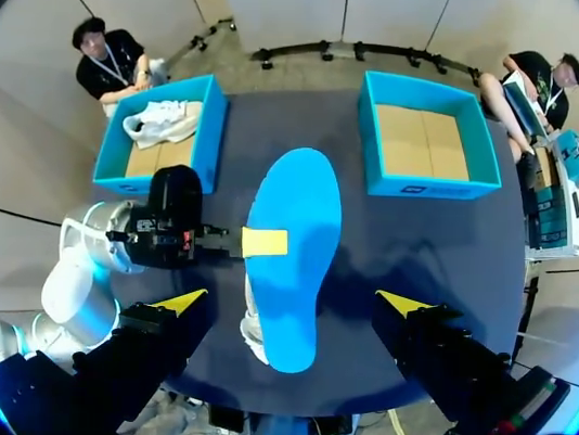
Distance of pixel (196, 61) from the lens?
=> Approx. 167.0 centimeters
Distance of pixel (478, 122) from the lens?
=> Approx. 45.5 centimeters
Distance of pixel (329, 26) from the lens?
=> Approx. 129.1 centimeters
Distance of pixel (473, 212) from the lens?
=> Approx. 53.1 centimeters
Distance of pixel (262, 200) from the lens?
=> Approx. 21.9 centimeters
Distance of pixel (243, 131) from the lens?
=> Approx. 62.1 centimeters
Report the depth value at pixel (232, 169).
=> Approx. 60.3 centimeters
